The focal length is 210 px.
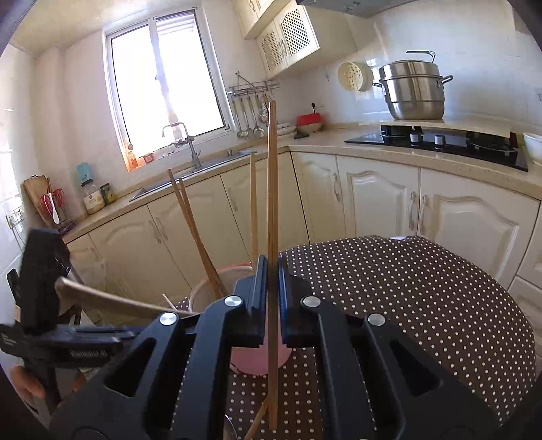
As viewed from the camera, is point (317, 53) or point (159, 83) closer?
point (317, 53)

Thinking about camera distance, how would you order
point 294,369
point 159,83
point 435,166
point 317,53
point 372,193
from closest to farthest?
point 294,369 → point 435,166 → point 372,193 → point 317,53 → point 159,83

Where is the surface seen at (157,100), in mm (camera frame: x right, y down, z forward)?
(-937, -880, 1348)

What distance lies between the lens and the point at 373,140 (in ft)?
2.475

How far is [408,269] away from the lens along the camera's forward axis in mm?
264

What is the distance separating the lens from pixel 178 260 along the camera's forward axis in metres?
1.101

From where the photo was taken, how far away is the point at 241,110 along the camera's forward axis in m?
1.573

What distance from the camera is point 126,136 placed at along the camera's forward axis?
1305 mm

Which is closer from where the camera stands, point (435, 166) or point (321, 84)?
point (435, 166)

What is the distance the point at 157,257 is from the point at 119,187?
74.8 cm

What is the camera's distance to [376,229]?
79.3 cm

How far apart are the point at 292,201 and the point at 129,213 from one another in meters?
0.966

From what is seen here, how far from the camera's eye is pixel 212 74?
1461 millimetres

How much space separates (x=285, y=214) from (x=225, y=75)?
1227 mm

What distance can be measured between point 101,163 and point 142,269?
0.917m

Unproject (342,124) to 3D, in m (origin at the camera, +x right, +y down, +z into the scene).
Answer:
(0.546, -0.661, 1.490)

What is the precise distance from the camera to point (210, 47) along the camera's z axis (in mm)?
1338

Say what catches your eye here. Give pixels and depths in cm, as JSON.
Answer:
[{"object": "long wooden chopstick", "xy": [271, 189], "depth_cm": 15.4}]
